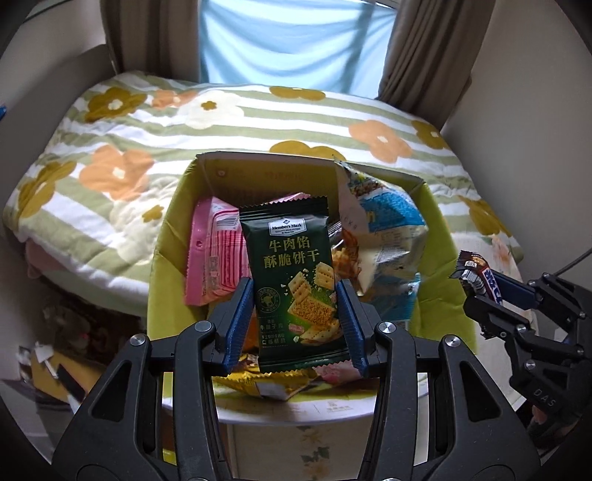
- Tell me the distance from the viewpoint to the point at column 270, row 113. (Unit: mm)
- 878 millimetres
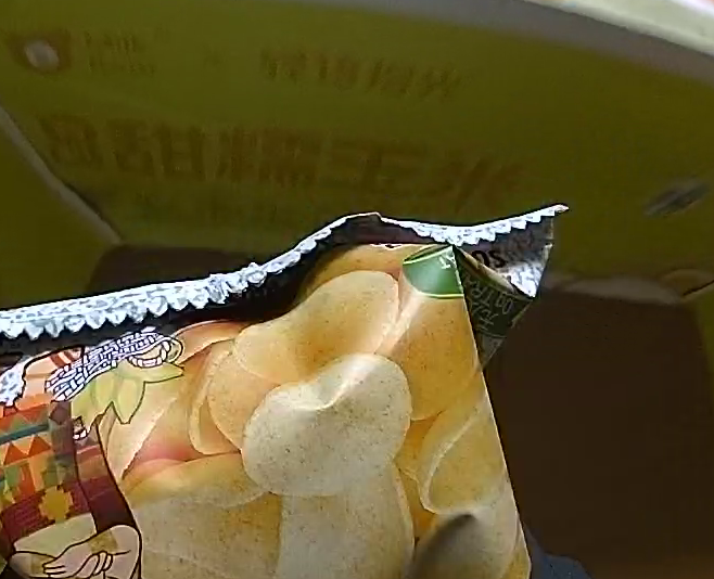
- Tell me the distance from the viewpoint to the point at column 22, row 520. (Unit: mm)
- 72 millimetres
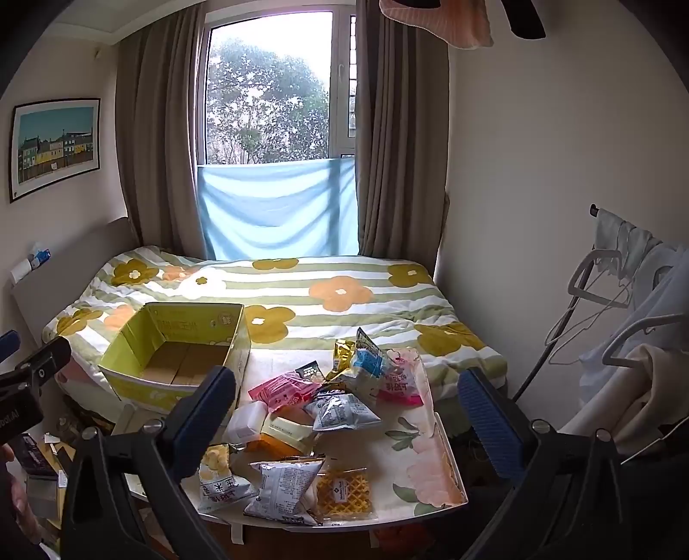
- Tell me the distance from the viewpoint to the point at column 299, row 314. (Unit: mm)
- 1071 millimetres
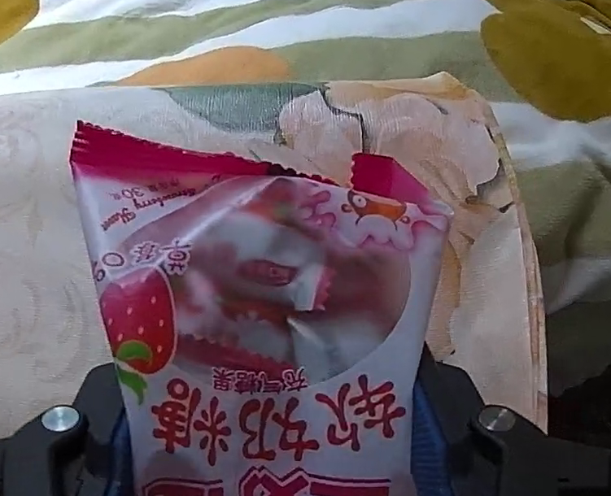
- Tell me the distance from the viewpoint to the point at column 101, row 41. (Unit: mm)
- 435 millimetres
